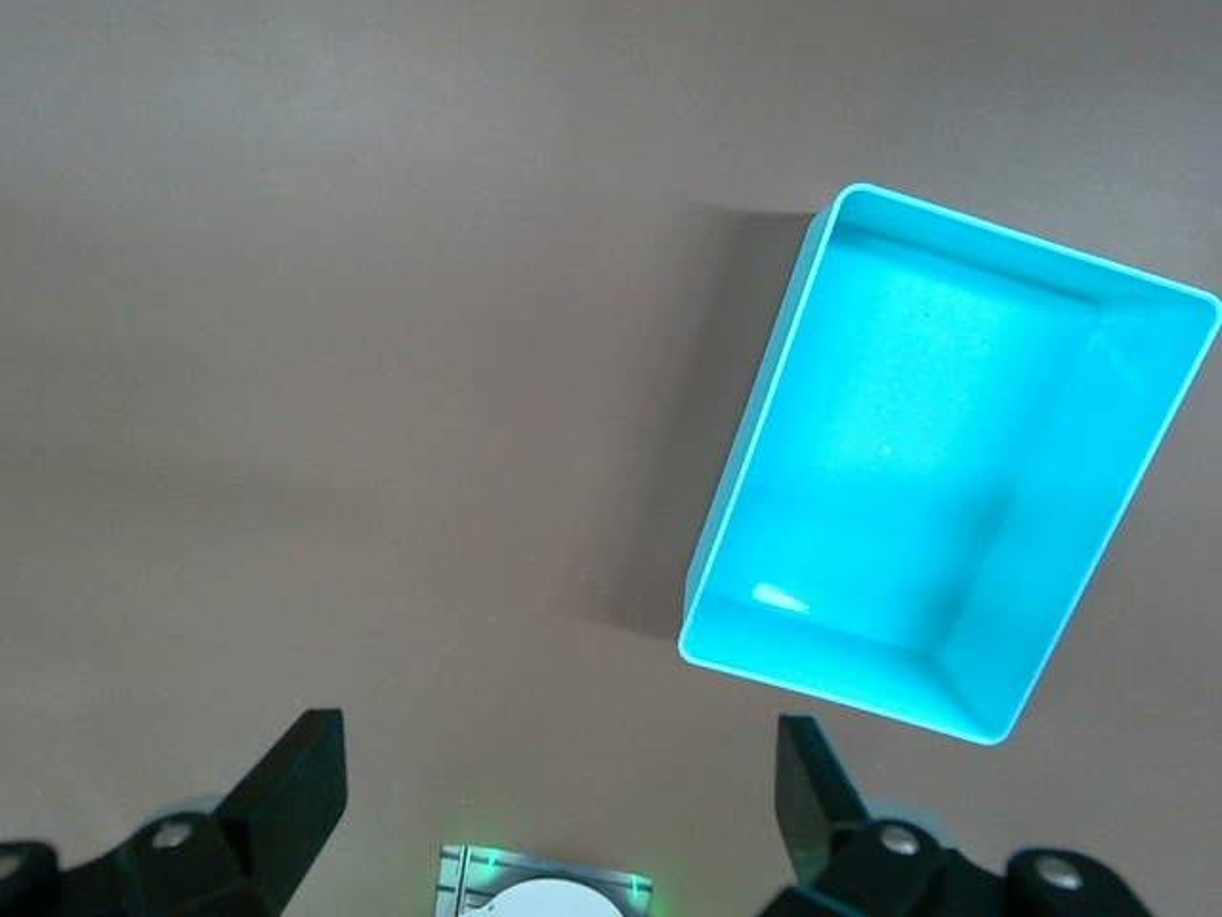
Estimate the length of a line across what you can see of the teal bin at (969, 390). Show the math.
Real size ≈ 31.8 cm
Opposite edges: (863, 707), (1027, 235)
Apparent size = sqrt((1027 - 863)^2 + (707 - 235)^2) = 500 px
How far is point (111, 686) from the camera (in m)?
0.640
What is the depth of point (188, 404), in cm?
56.9
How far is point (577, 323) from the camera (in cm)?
54.3
